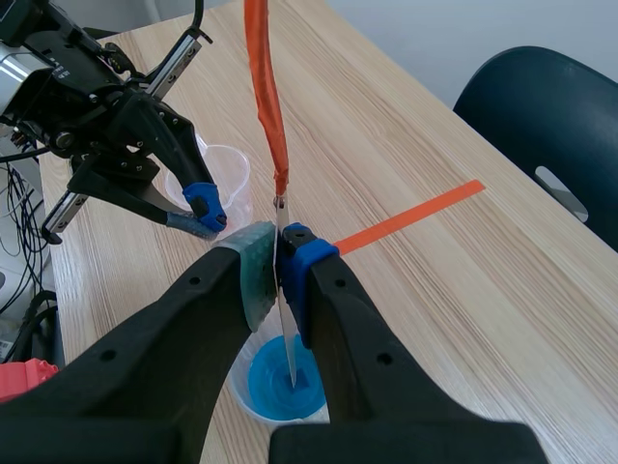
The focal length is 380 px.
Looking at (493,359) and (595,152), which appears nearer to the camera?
(493,359)

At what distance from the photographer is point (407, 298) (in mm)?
422

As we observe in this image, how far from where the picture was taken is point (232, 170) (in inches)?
18.37

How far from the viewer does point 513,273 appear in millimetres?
432

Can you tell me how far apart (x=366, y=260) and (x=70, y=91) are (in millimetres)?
332

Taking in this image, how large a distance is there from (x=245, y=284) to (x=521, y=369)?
14.62 inches

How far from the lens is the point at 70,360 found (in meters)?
0.40

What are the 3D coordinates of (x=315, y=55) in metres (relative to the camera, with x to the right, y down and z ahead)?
(0.000, -0.324, 0.699)

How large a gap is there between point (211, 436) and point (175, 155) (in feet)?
0.89

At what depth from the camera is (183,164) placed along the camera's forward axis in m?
0.23

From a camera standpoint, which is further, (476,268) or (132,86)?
(476,268)

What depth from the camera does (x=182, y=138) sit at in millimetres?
238

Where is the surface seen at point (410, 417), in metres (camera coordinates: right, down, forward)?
(0.014, 0.028, 0.056)

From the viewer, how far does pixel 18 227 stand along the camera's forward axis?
1181 mm

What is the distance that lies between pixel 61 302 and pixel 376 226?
1.274 feet

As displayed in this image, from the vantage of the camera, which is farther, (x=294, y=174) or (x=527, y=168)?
(x=527, y=168)

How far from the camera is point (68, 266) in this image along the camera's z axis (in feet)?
1.53

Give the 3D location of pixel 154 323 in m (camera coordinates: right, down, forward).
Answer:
(-0.031, 0.018, 0.072)

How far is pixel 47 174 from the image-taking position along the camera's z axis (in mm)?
556

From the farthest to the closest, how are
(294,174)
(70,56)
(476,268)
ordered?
1. (294,174)
2. (476,268)
3. (70,56)

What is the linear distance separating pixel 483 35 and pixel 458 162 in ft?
2.18

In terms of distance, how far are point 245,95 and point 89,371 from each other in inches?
25.18

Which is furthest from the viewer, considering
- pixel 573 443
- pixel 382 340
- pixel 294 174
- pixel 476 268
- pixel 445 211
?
pixel 294 174
